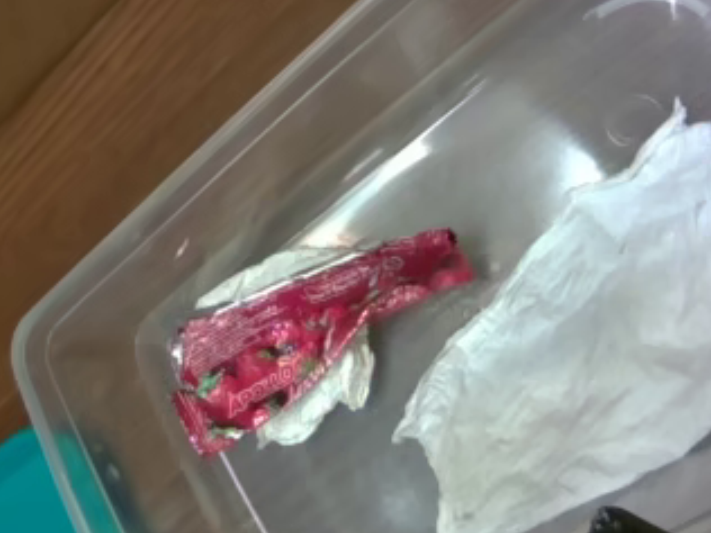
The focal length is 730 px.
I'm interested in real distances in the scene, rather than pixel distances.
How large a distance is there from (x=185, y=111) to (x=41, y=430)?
0.195 m

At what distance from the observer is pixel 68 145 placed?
43.0 centimetres

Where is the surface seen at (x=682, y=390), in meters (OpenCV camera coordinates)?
(0.114, 0.044, 0.282)

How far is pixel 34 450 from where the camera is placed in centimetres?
41.6

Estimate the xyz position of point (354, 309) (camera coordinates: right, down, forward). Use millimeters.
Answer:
(-2, 18, 305)

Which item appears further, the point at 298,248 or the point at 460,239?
the point at 298,248

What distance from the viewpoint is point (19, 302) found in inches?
17.20

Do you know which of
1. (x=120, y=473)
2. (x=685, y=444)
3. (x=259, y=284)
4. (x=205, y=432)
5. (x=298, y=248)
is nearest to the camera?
(x=685, y=444)

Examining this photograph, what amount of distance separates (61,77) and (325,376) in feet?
0.866

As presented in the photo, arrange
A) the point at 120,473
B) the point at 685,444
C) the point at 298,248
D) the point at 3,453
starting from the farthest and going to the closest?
the point at 3,453, the point at 120,473, the point at 298,248, the point at 685,444

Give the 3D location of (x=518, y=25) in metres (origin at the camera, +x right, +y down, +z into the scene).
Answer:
(0.067, -0.102, 0.328)

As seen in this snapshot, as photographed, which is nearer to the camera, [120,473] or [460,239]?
[460,239]

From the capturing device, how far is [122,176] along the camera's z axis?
41.2 cm

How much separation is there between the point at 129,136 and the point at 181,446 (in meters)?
0.180

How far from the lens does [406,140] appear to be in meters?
0.346

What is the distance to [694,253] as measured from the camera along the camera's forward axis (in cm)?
28.9

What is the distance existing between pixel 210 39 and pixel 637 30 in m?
0.209

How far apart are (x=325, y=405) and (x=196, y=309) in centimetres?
7.6

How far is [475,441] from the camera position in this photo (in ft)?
0.997

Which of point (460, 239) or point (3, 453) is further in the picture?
point (3, 453)

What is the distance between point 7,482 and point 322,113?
12.10 inches

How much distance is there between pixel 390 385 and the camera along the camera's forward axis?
33.8 centimetres

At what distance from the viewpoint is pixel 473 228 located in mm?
332
